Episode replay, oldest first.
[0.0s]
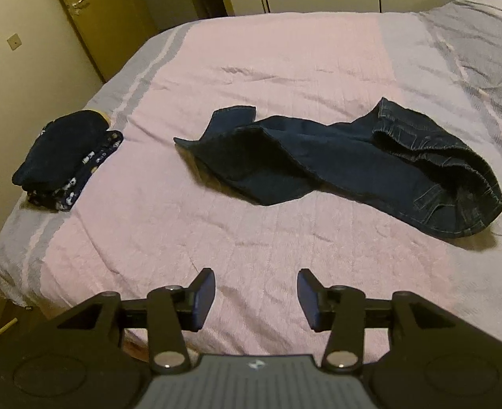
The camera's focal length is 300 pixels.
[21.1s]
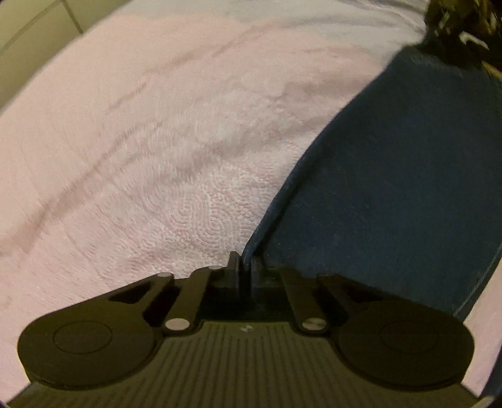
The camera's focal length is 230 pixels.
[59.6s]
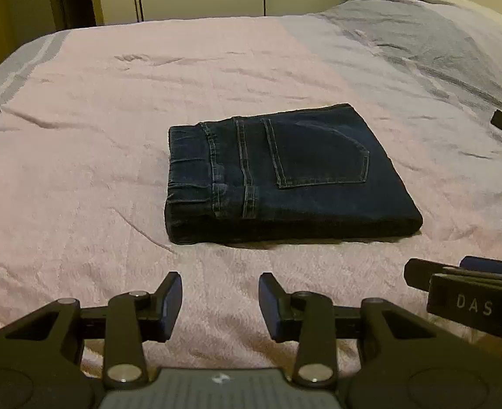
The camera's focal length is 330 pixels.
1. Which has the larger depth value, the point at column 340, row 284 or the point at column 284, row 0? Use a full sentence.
Of the point at column 340, row 284 and the point at column 284, row 0, the one with the larger depth is the point at column 284, row 0.
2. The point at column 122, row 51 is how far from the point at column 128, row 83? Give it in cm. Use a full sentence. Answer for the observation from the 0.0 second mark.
The point at column 128, row 83 and the point at column 122, row 51 are 139.0 centimetres apart.
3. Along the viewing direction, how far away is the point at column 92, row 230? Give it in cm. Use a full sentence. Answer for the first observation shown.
The camera sees the point at column 92, row 230 at a depth of 63.4 centimetres.
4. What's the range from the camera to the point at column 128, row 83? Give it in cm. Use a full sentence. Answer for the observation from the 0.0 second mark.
From the lens, the point at column 128, row 83 is about 108.1 centimetres away.
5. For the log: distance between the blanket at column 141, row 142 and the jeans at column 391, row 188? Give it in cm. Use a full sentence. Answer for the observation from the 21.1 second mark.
The direct distance between the blanket at column 141, row 142 and the jeans at column 391, row 188 works out to 20.5 centimetres.
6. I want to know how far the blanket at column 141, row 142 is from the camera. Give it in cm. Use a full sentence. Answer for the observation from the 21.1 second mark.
Measured from the camera, the blanket at column 141, row 142 is 18.6 centimetres away.
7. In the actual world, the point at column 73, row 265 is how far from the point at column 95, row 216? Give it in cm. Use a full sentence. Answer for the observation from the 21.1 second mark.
As the crow flies, the point at column 73, row 265 to the point at column 95, row 216 is 4.7 centimetres.
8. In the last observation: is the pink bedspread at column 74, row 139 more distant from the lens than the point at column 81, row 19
no
